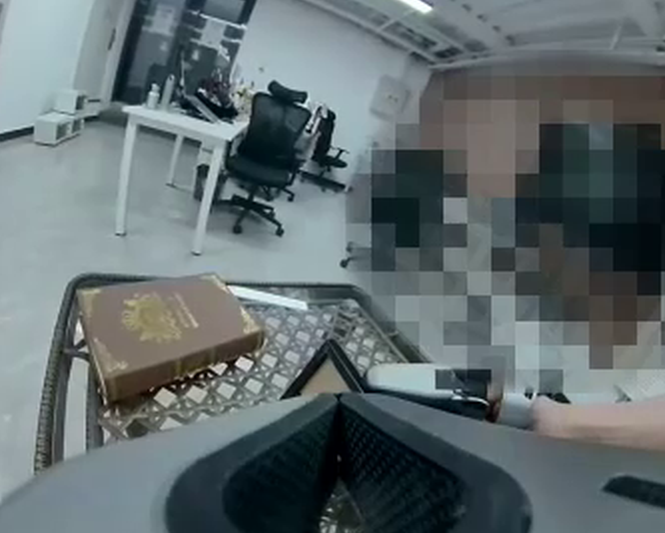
Q: Could you tell me how far apart the surface at (166, 168) and the surface at (114, 386) really are? Tell me briefly.
A: About 3.19 m.
Q: What is the distance between the camera and the surface at (166, 168)? Tell me briefly.
A: Maybe 2.83 m.
Q: Which of the surface at (368, 92) and the surface at (180, 354) is the camera farther from? Tell me briefly.
A: The farther one is the surface at (368, 92).
Q: Say whether the surface at (326, 208) is located less than 7.8 m from the camera that shot this. (Y/N)
A: Y
Q: Please compute the straight-line distance between the surface at (180, 354) and the surface at (326, 208). Tell me briefly.
A: 3.42 m
Q: Which sits closer to the camera, the surface at (340, 56) or the surface at (114, 386), in this frame? Tell me briefly.
A: I'd say the surface at (114, 386).
